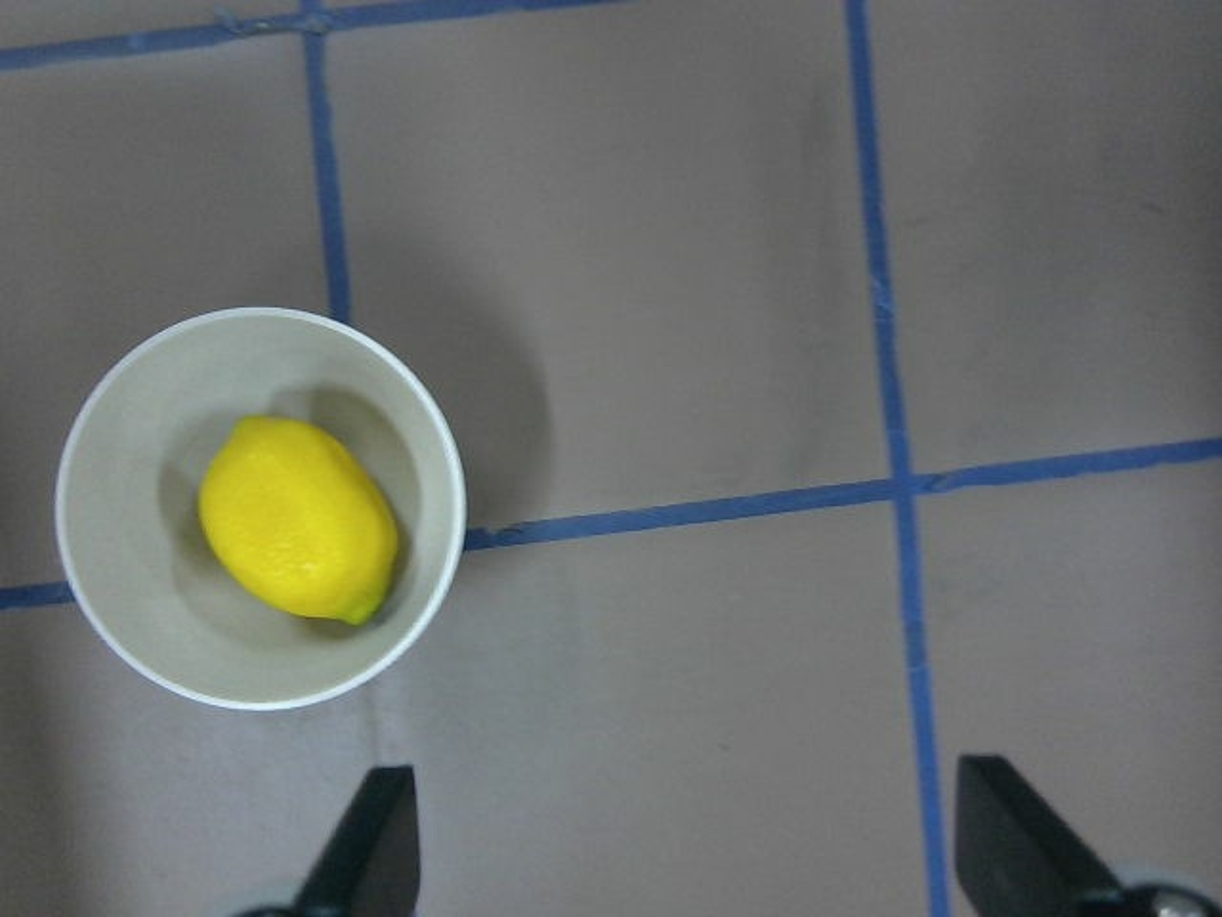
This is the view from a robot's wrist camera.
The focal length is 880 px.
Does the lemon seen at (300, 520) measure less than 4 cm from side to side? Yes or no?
No
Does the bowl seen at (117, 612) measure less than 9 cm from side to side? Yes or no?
No
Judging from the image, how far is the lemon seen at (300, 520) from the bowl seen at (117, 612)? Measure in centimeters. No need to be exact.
8
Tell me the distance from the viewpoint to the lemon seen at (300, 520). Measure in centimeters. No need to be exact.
34
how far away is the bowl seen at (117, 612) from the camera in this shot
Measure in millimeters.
336
